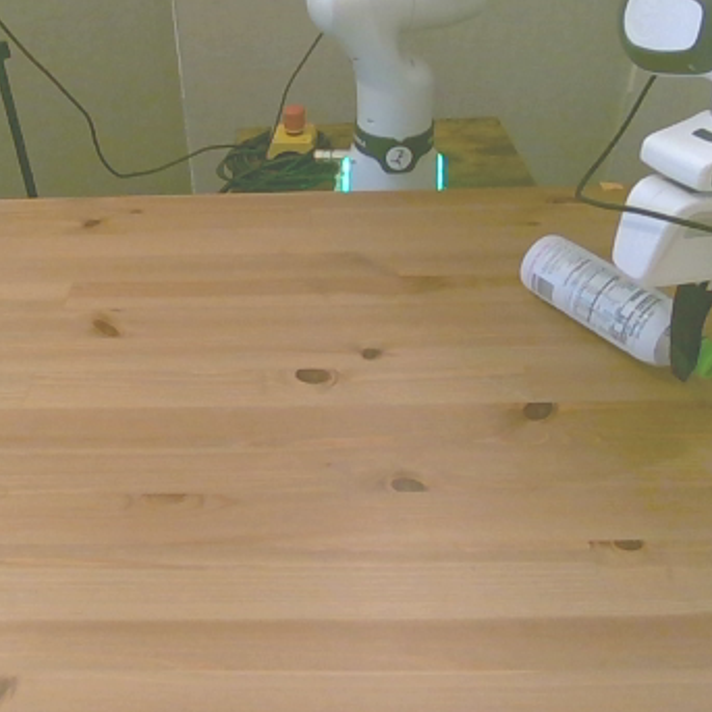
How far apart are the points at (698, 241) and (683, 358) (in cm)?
11.5
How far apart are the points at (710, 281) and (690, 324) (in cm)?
4.0
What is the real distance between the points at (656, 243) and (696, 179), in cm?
5.1
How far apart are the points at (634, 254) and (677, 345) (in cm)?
12.0
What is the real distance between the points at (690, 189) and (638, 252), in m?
0.054
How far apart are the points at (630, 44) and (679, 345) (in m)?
0.238
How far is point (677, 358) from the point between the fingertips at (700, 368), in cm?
2.6
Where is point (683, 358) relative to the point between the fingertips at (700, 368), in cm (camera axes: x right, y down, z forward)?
-2.2, -1.0, -1.6
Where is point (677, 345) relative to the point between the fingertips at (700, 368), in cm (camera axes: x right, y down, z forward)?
-2.4, -2.0, -1.2
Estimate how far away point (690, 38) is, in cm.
56.0
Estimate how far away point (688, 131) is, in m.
0.567
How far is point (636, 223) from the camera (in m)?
0.573
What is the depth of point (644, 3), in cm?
59.1
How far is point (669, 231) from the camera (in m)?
0.556
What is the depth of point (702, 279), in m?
0.599
